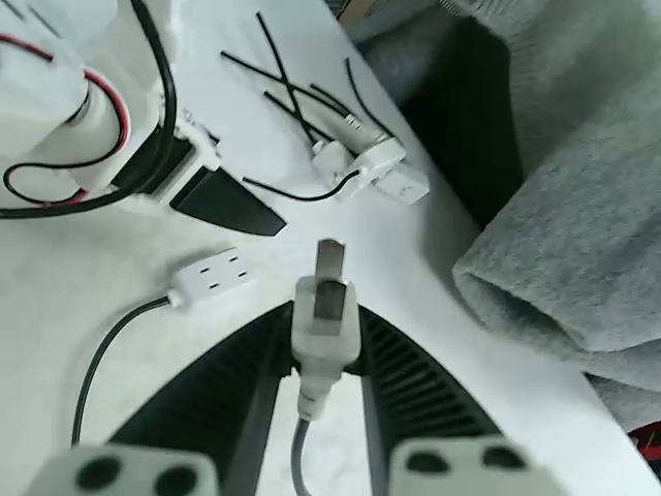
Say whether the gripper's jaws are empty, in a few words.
No, they hold a plug
What's the real length of the white outlet socket near <212, 273>, longest dimension?
roughly 5.7 centimeters
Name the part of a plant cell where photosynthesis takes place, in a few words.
The chloroplast
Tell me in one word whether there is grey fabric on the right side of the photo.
Yes
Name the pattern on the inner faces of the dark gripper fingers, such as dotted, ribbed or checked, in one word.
Ribbed
